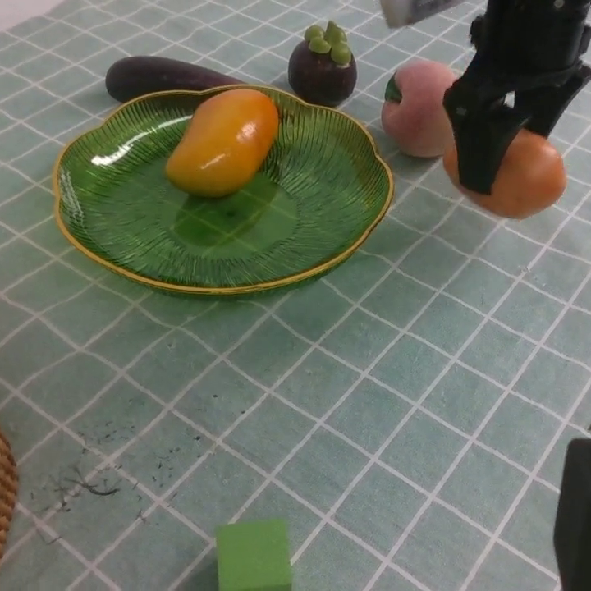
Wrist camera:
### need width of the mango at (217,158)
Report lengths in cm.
About 6.3 cm across.

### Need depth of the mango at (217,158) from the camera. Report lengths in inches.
Close to 20.7 in.

